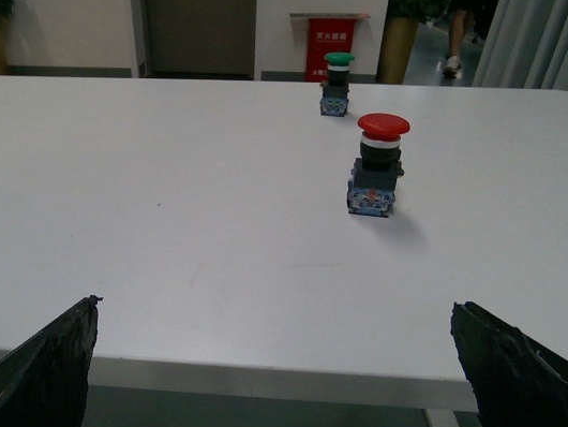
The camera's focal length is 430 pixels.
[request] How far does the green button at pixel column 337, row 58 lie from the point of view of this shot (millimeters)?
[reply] 537mm
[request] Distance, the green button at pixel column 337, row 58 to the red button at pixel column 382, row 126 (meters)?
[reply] 0.262m
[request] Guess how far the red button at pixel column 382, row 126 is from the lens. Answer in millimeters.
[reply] 312mm
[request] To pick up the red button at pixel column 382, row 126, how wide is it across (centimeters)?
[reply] 3.5cm
